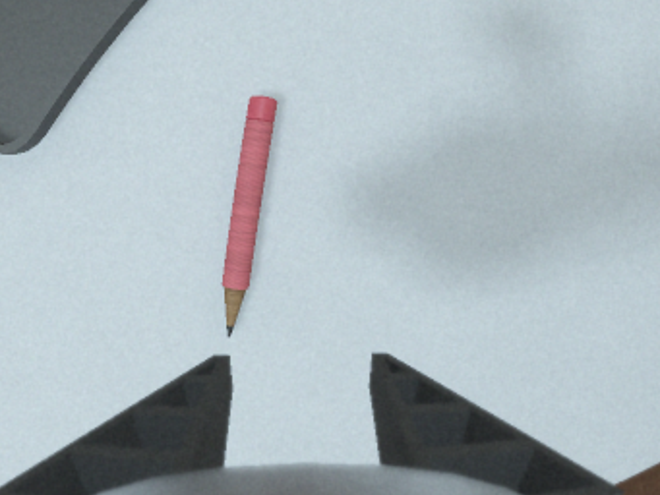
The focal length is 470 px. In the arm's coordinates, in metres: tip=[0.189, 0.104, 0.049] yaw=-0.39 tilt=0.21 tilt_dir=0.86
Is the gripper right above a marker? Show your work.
Marker: pixel (246, 203)
Going straight down, the gripper lands at: (284, 277)
Offset right in the image: about -0.016 m
Offset up in the image: about 0.037 m
Image right, in the arm's axes = (cos(yaw), sin(yaw)) = (cos(-0.39), sin(-0.39)) = (0.925, -0.380)
Image up, in the arm's axes = (-sin(yaw), cos(yaw)) = (0.380, 0.925)
Move = offset right * image right + offset up * image up = -0.016 * (0.925, -0.380) + 0.037 * (0.380, 0.925) = (-0.001, 0.040) m
Target = tip + move = (0.189, 0.104) + (-0.001, 0.040) = (0.188, 0.144) m
Distance to move = sqrt((-0.001)^2 + 0.040^2) = 0.040 m
Lined up (within 0.02 m)? 0.040 >= 0.02, so no
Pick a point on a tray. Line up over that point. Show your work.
Tray: pixel (8, 37)
Going straight down, the gripper lands at: (284, 277)
Offset right in the image: about -0.136 m
Offset up in the image: about 0.130 m
Image right, in the arm's axes = (cos(yaw), sin(yaw)) = (cos(-0.39), sin(-0.39)) = (0.925, -0.380)
Image up, in the arm's axes = (-sin(yaw), cos(yaw)) = (0.380, 0.925)
Move = offset right * image right + offset up * image up = -0.136 * (0.925, -0.380) + 0.130 * (0.380, 0.925) = (-0.076, 0.172) m
Target = tip + move = (0.189, 0.104) + (-0.076, 0.172) = (0.113, 0.276) m
Distance to move = sqrt((-0.076)^2 + 0.172^2) = 0.188 m
Lined up before moving (within 0.02 m)? 0.188 >= 0.02, so no
